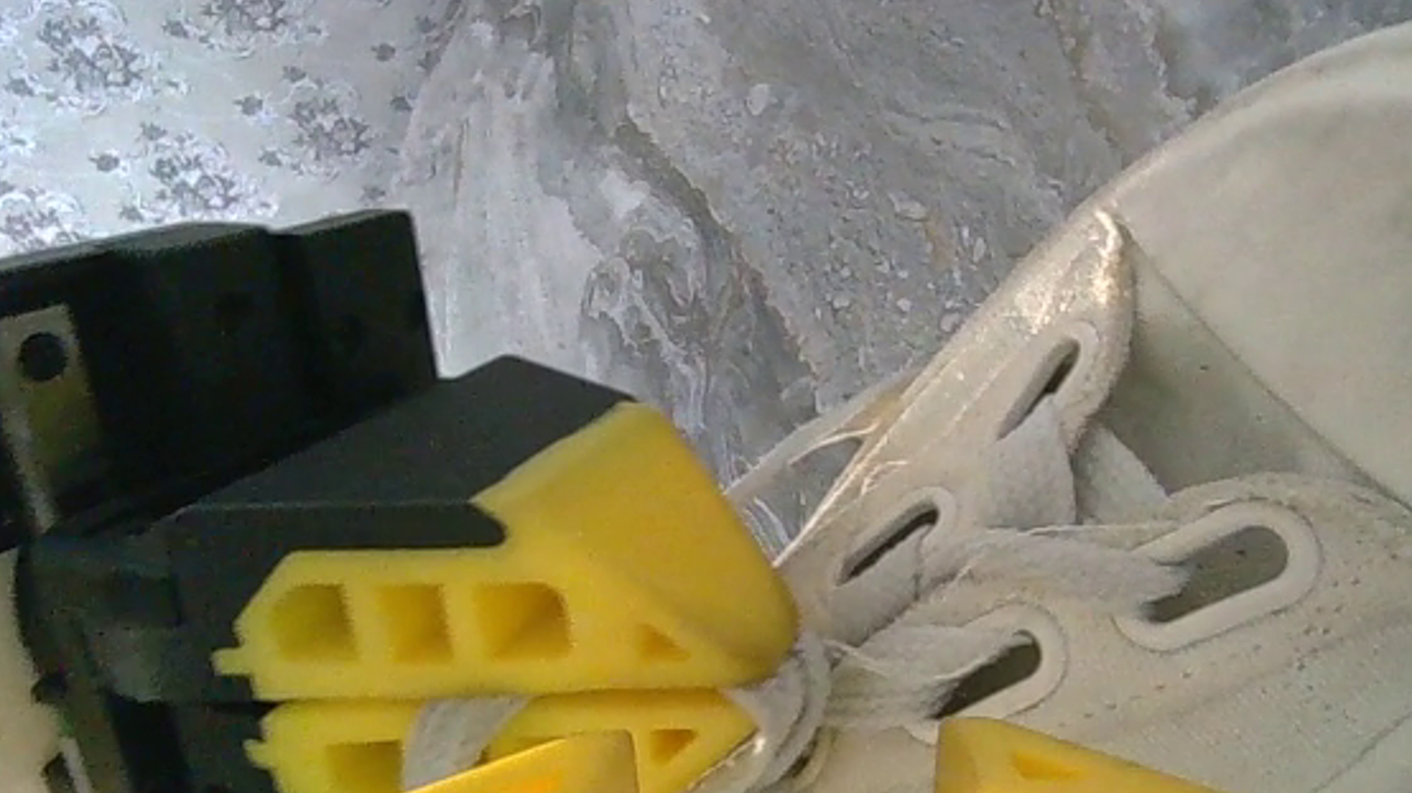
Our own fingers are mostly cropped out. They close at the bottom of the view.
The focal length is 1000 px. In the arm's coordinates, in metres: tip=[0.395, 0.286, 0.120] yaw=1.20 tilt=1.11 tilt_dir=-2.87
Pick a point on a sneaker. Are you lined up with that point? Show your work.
Sneaker: at (1222, 513)
Where the gripper would land, going straight down: (1283, 757)
Gap right in the picture ≈ 0.024 m (measured parallel to the ground, though from here the point appears left of the landing spot)
Gap up in the picture ≈ 0.026 m
Picture right, in the arm's axes = (cos(yaw), sin(yaw)) = (cos(1.20), sin(1.20)) = (0.362, 0.932)
Picture up, in the arm's axes = (-sin(yaw), cos(yaw)) = (-0.932, 0.362)
Move = gap right × picture right + gap up × picture up = 0.024 × (0.362, 0.932) + 0.026 × (-0.932, 0.362) = (-0.016, 0.032) m
Target = tip + move = (0.395, 0.286) + (-0.016, 0.032) = (0.379, 0.318) m
Distance to move = √((-0.016)² + 0.032²) = 0.036 m
Lined up (within 0.02 m)? 0.036 ≥ 0.02, so no
